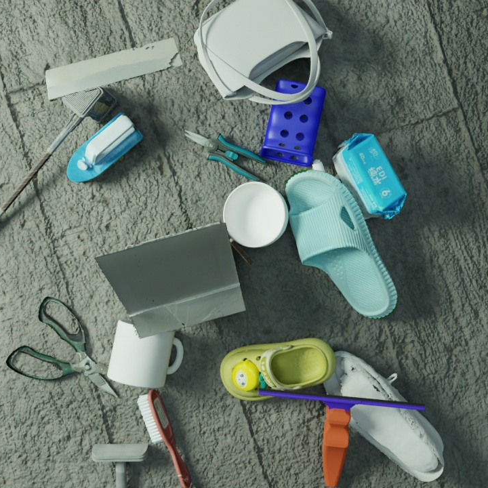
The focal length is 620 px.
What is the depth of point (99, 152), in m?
0.975
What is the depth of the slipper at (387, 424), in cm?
100.2
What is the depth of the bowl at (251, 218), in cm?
100.9
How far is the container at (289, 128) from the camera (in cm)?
100.6
